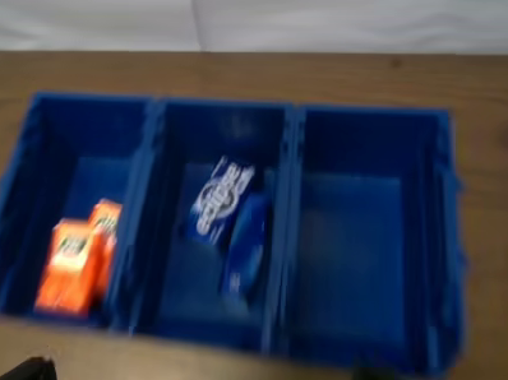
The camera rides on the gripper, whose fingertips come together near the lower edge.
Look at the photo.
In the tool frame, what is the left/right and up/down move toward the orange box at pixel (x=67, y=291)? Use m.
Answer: left: 0.102 m and down: 0.100 m
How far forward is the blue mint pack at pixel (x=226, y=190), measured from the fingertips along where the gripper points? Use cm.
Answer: about 23.0 cm
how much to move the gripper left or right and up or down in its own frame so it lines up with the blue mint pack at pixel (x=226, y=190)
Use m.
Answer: right: 0.009 m and down: 0.051 m
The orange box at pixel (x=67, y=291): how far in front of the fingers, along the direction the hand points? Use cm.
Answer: about 16.3 cm
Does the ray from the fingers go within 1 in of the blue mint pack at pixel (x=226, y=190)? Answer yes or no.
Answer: no
